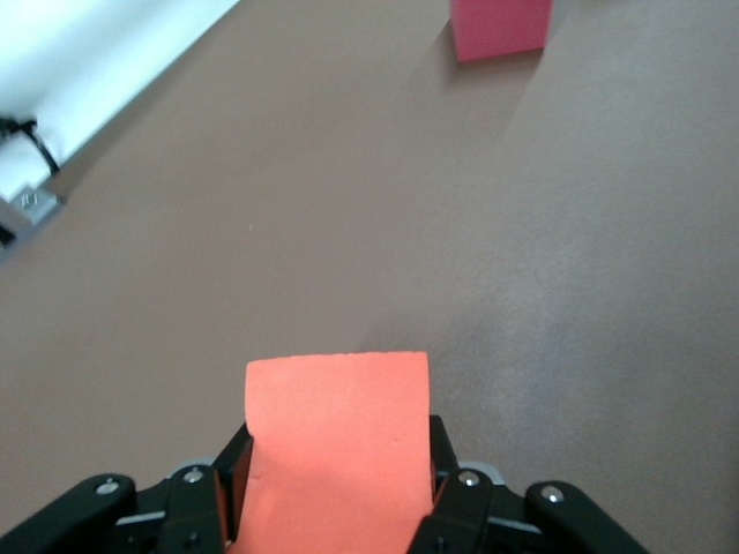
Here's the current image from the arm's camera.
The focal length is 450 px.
Input: Depth reading at pixel (x=300, y=388), in inches?
Output: Close to 5.5 inches.
Input: From this vantage point, how far off is pixel (x=133, y=450), in inches?
Output: Maybe 8.5 inches.
Input: what depth is pixel (x=495, y=135) at
[inches]
Output: It's 10.9 inches away.
